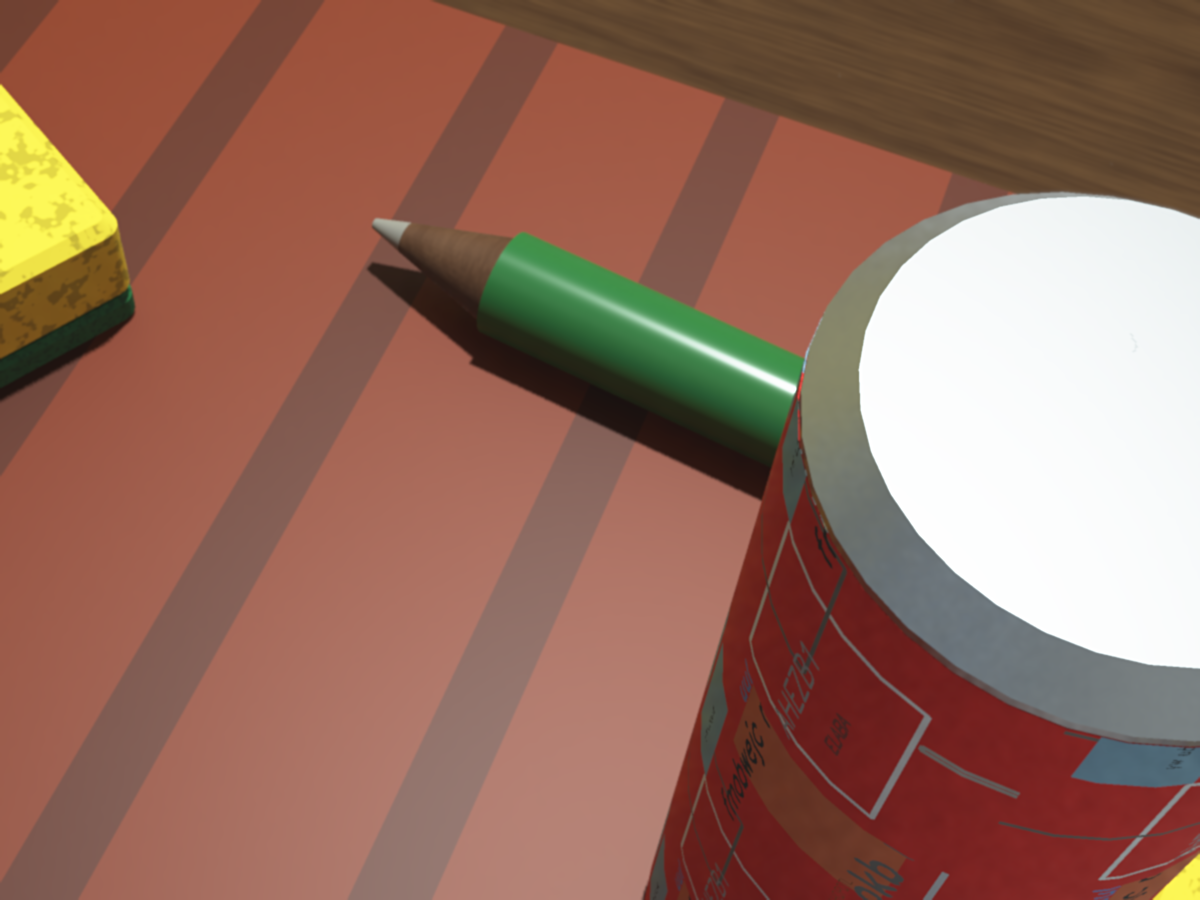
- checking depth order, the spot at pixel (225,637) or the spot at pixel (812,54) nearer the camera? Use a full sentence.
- In the comparison between the spot at pixel (225,637) and the spot at pixel (812,54), the closer to the camera is the spot at pixel (225,637).
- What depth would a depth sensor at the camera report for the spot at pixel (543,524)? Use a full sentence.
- The depth of the spot at pixel (543,524) is 29 centimeters.
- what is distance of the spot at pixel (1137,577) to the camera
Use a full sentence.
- From the viewpoint of this photo, the spot at pixel (1137,577) is 13 centimeters away.
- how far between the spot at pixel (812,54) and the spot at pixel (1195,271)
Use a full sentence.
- The segment joining the spot at pixel (812,54) and the spot at pixel (1195,271) has a length of 112 centimeters.
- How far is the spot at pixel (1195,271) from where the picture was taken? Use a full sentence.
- The spot at pixel (1195,271) lies at roughly 15 centimeters from the camera.
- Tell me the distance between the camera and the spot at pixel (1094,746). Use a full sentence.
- The depth at the spot at pixel (1094,746) is 13 centimeters.
